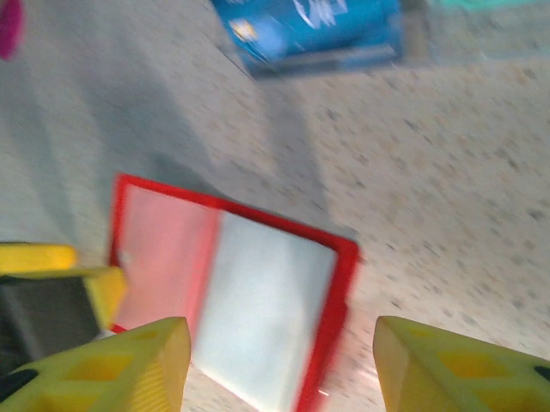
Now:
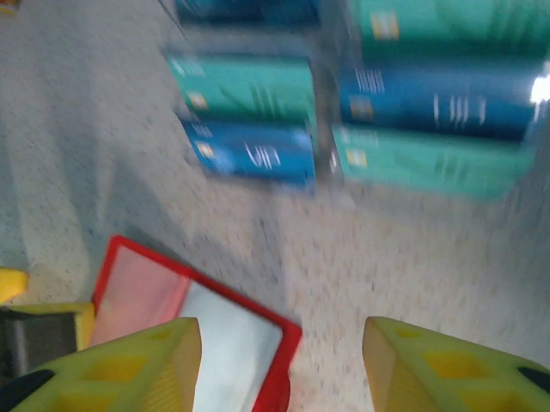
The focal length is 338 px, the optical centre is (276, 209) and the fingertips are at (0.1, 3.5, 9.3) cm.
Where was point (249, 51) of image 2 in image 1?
out of view
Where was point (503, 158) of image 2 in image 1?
out of view
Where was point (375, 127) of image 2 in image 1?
out of view
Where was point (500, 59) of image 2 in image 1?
out of view
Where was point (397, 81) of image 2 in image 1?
out of view
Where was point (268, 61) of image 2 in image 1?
out of view
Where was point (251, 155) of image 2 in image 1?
[303, 13]
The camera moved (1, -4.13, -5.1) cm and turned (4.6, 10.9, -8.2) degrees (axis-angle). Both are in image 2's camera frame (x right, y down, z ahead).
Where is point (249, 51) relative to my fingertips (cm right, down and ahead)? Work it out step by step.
Match in image 1: out of view, so can't triangulate
Depth ≈ 17.7 cm
Right of the camera = (x - centre x) × depth / focal length = (249 - 276) × 17.7 / 338 = -1.4 cm
Down from the camera = (y - centre y) × depth / focal length = (51 - 209) × 17.7 / 338 = -8.3 cm
Offset = (right, down, depth) - fingertips = (-1.4, -8.3, 17.7) - (0.1, 3.5, 9.3) = (-1.5, -11.8, 8.4) cm
Between the fingers? no
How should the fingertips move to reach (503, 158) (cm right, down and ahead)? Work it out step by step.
Match in image 1: out of view, so can't triangulate
Depth ≈ 15.0 cm
Right of the camera = (x - centre x) × depth / focal length = (503 - 276) × 15.0 / 338 = 10.1 cm
Down from the camera = (y - centre y) × depth / focal length = (158 - 209) × 15.0 / 338 = -2.3 cm
Offset = (right, down, depth) - fingertips = (10.1, -2.3, 15.0) - (0.1, 3.5, 9.3) = (10.0, -5.8, 5.7) cm
Between the fingers? no
